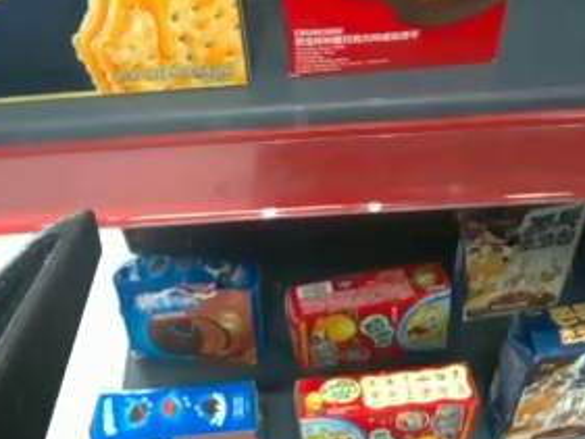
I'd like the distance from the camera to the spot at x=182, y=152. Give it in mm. 302 mm
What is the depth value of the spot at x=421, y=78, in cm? 31.6 cm
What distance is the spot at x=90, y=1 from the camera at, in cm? 28.7 cm
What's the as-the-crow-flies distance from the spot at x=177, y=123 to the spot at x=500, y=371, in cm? 37.6 cm
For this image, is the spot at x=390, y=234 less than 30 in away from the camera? yes
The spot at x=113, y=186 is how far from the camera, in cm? 30.9 cm
